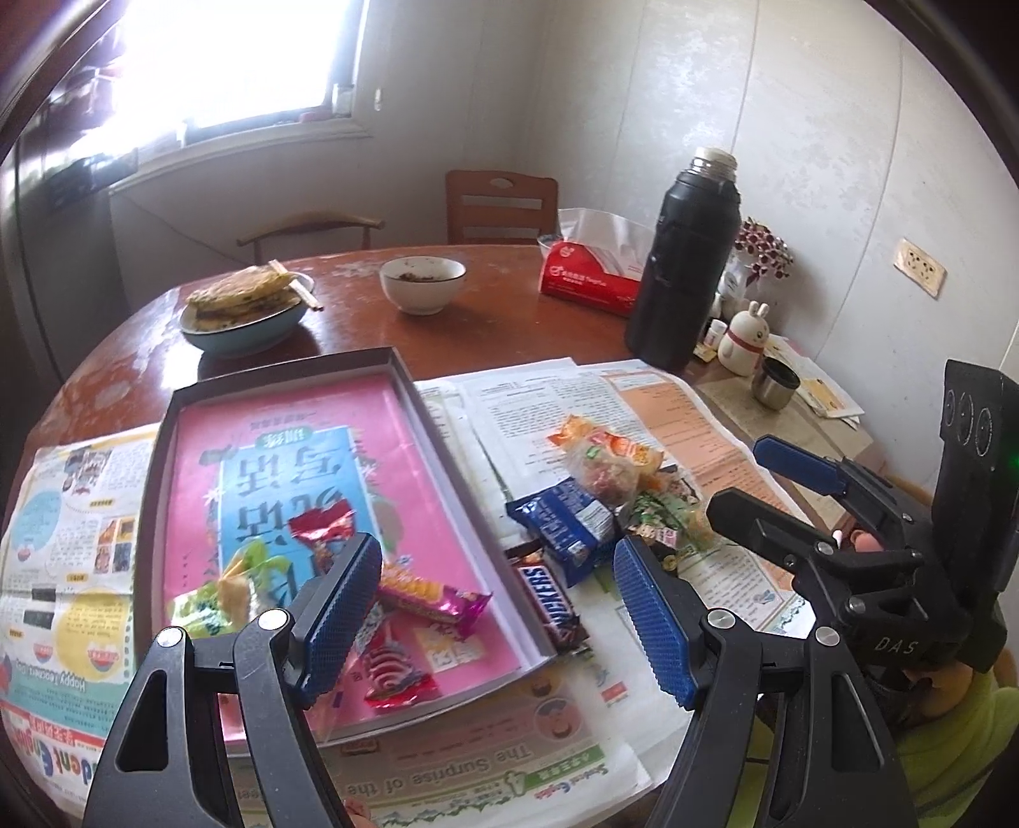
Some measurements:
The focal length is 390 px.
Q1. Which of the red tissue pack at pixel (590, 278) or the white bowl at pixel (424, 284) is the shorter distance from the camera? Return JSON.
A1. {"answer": "white bowl"}

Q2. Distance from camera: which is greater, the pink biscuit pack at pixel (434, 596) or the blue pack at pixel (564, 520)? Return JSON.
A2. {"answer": "blue pack"}

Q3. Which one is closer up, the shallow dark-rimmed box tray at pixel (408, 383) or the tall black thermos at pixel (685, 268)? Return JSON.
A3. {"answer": "shallow dark-rimmed box tray"}

